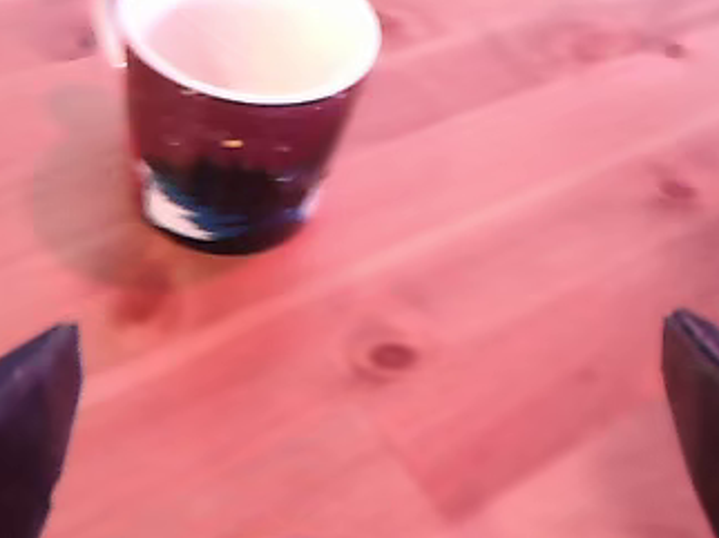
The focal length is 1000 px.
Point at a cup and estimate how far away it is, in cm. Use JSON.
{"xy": [242, 43], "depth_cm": 36.2}
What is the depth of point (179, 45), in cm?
35.0
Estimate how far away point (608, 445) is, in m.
0.323
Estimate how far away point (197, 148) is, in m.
0.311
